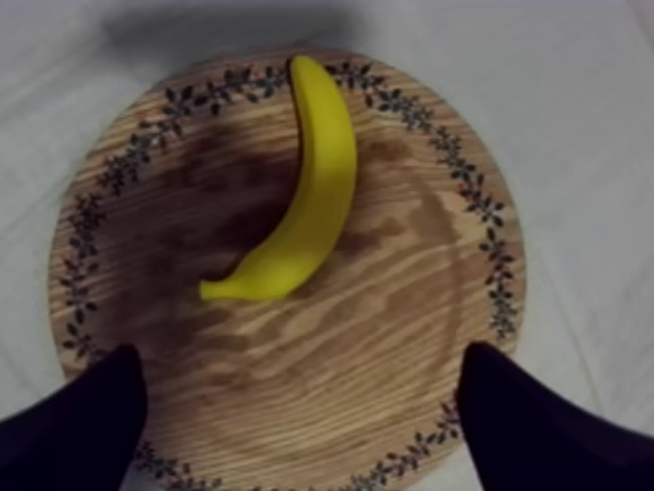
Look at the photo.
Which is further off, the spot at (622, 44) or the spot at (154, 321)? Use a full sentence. Ranking the spot at (622, 44) and the spot at (154, 321) by depth, the farther comes out as the spot at (622, 44).
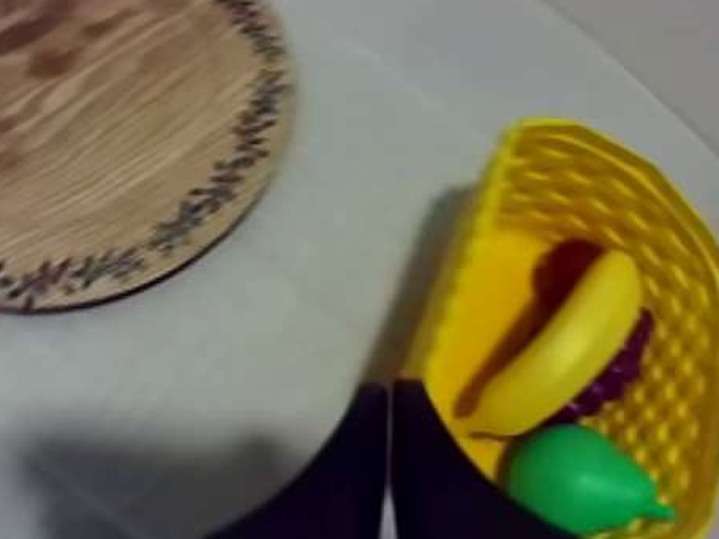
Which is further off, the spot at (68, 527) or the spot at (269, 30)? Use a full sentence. Ranking the spot at (68, 527) and the spot at (269, 30) by depth, the farther comes out as the spot at (269, 30).
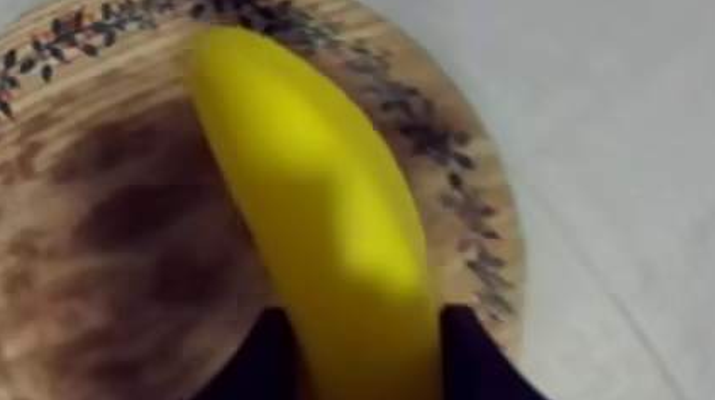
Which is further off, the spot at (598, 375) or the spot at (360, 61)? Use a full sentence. Ranking the spot at (598, 375) and the spot at (360, 61) by depth, the farther comes out as the spot at (598, 375).
